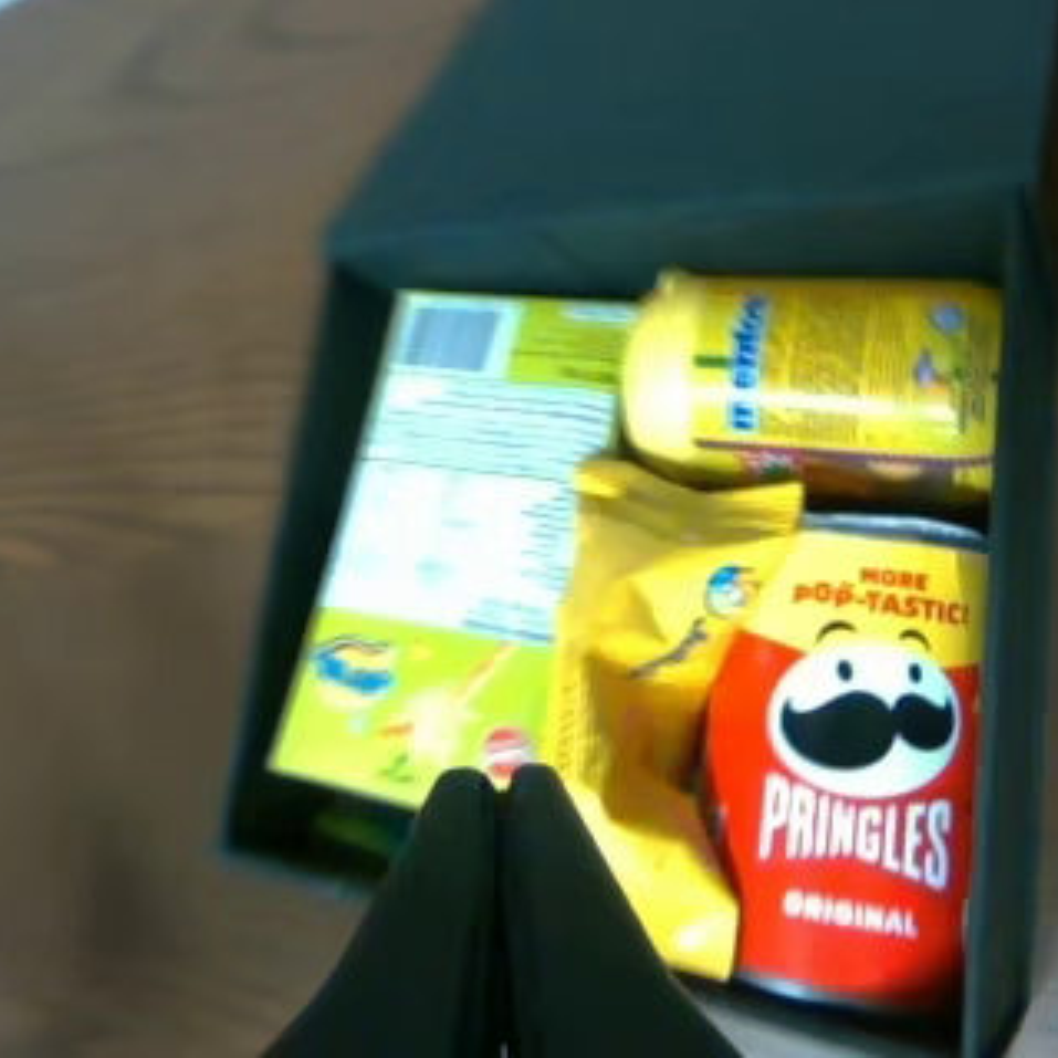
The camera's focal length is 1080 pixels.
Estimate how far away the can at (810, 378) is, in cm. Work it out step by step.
Real span: about 5.1 cm
Edge pixels: (804, 480), (816, 278)
Span in the image = sqrt((816 - 804)^2 + (480 - 278)^2) = 202 px
Distance from the camera = focal length * real span / span in the image = 1080 * 5.1 / 202 = 27.3 cm
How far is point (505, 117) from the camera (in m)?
0.323
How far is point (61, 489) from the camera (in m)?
0.491
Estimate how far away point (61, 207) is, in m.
0.548
